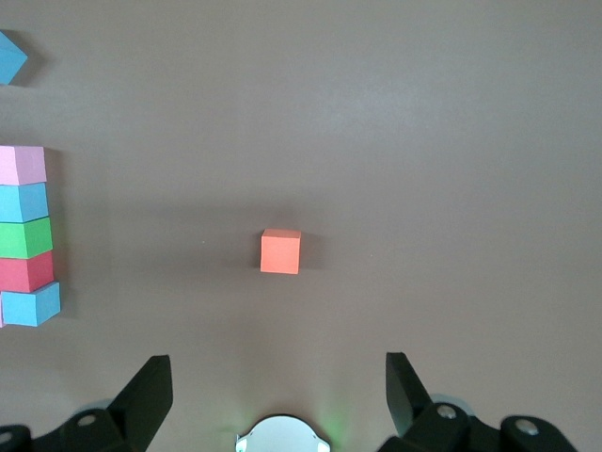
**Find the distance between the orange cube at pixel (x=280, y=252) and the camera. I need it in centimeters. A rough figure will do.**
~59 centimeters.

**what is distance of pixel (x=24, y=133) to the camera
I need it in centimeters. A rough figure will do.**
~61 centimeters.

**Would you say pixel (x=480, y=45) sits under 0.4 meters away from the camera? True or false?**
False.

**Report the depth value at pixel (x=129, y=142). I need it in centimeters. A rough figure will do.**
~61 centimeters.

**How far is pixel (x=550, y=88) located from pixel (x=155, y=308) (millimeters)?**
~777 millimeters.

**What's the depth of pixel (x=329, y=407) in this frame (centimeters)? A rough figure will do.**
~72 centimeters.

